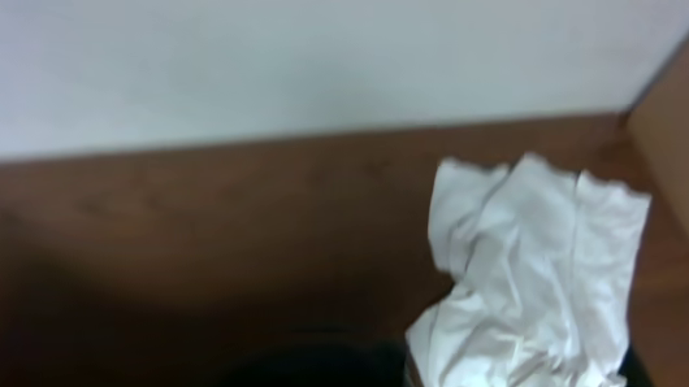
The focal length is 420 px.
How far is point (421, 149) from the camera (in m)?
0.686
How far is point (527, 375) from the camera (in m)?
0.483
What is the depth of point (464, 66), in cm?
61.9
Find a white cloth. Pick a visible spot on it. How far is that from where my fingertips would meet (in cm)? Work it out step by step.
Where the fingertips would meet: at (369, 386), depth ≈ 9.5 cm
White cloth: at (520, 342), depth ≈ 50.0 cm
Ahead = object depth - fingertip depth = 50.0 - 9.5 = 40.5 cm
Right of the fingertips ≈ 17.9 cm
Down from the fingertips ≈ 9.7 cm
Straight-line distance = √(ahead² + right² + down²) = √(40.5² + 17.9² + 9.7²) = 45.3 cm
